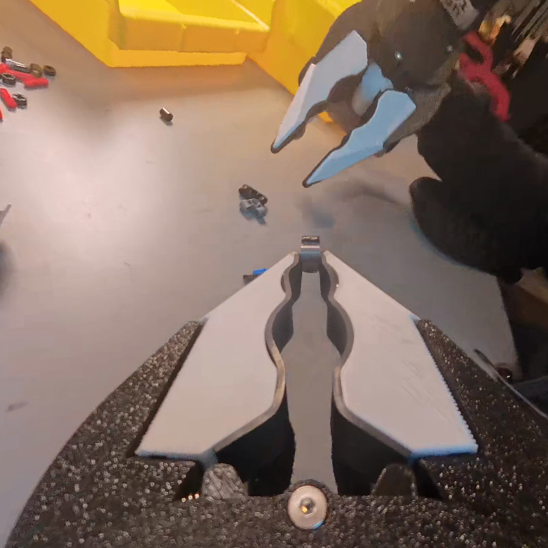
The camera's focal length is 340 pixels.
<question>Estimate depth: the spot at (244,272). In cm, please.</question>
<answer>That's 23.7 cm.</answer>
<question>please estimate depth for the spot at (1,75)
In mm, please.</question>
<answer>It's 263 mm away.</answer>
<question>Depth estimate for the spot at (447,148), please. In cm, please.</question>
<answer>I'd say 35.8 cm.</answer>
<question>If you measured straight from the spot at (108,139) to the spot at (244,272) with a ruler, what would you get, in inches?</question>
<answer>I get 5.5 in.</answer>
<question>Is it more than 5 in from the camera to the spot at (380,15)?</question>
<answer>Yes</answer>
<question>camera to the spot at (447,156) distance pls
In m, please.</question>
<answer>0.363 m from the camera.</answer>
